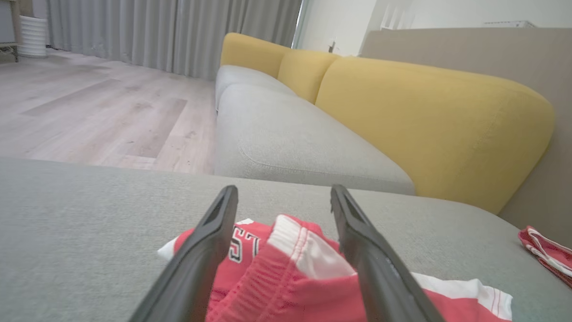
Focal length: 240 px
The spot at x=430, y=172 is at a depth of 0.718 m.
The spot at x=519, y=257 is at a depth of 0.355 m.
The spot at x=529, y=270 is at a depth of 0.327 m.
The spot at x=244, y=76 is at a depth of 1.801 m.
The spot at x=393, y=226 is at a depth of 0.336 m.
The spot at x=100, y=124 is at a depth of 1.244 m.
